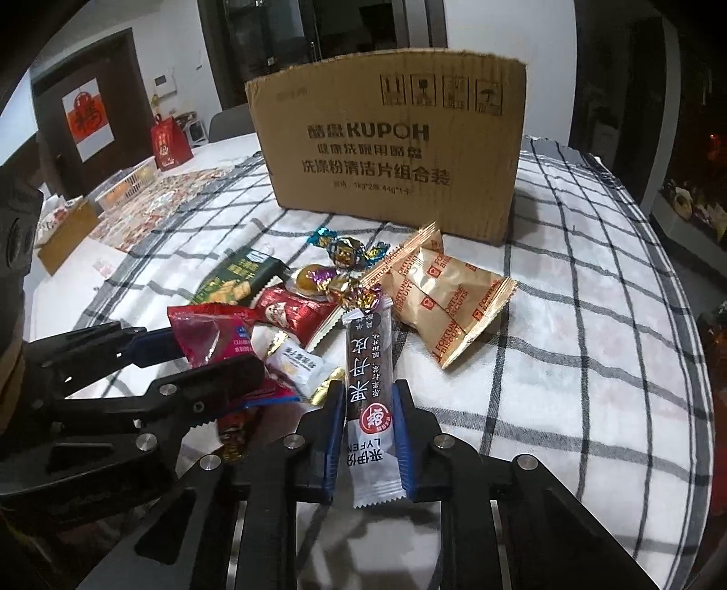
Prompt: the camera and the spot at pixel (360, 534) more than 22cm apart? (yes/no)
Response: No.

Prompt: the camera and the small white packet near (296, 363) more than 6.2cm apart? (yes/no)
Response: Yes.

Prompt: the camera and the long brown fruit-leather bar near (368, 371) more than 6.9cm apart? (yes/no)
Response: Yes.

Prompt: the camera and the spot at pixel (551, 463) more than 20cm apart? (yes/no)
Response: No.

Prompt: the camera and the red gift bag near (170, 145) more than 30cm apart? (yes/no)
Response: Yes.

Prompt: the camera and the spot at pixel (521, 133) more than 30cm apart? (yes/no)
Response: No.

